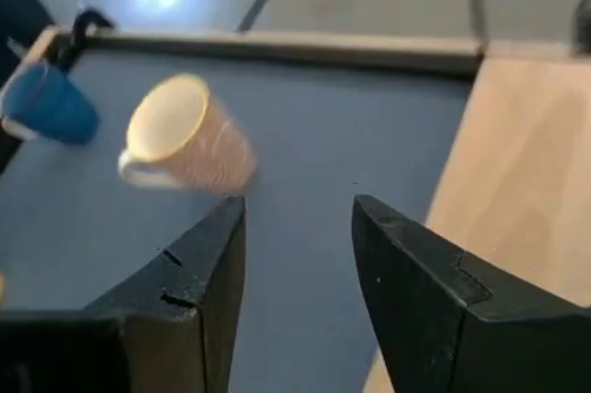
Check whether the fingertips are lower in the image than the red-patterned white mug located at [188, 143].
Yes.

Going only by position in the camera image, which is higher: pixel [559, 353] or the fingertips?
The fingertips are higher in the camera image.

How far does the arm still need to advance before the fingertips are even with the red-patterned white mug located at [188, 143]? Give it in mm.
210 millimetres or so.

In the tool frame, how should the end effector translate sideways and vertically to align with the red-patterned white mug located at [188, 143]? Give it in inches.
Go 2.7 inches left and 2.2 inches down.

